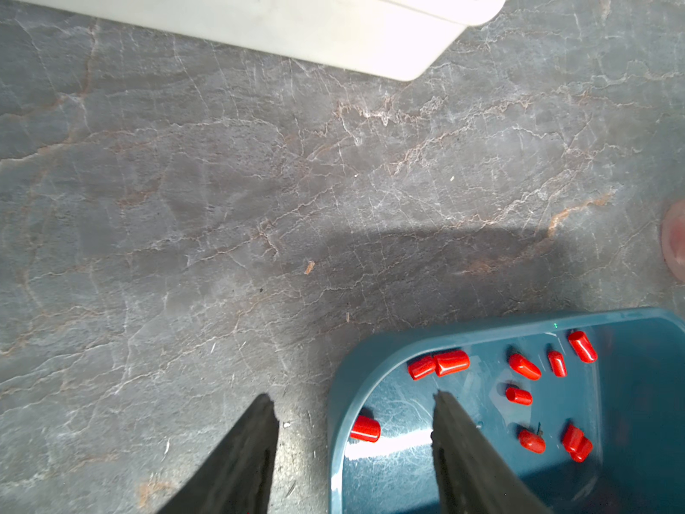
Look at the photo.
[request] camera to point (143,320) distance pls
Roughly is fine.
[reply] 16 cm
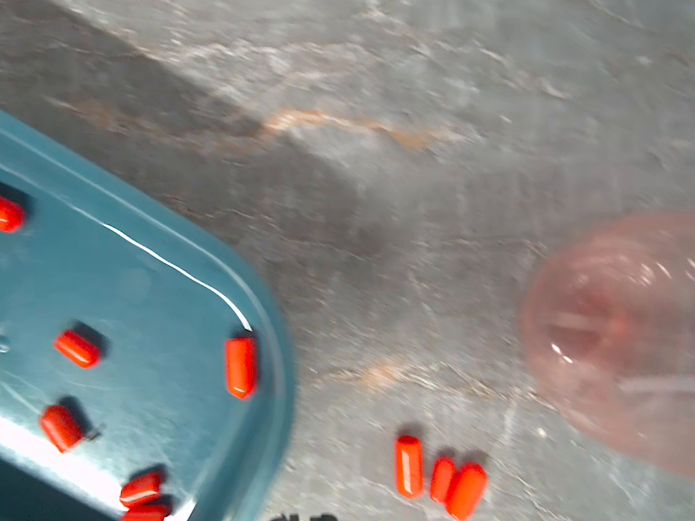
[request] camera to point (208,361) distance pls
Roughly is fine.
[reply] 19 cm
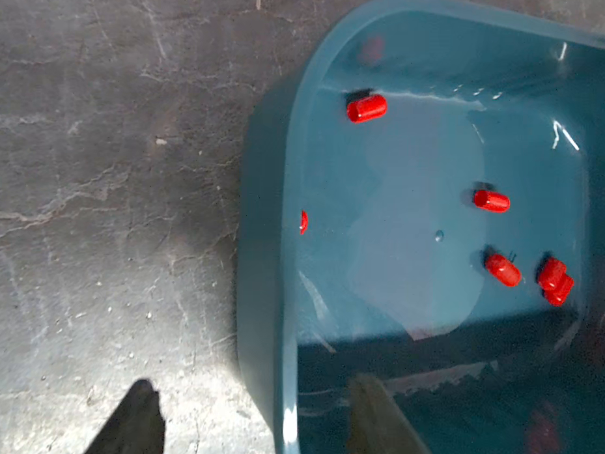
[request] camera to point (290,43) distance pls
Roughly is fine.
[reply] 18 cm
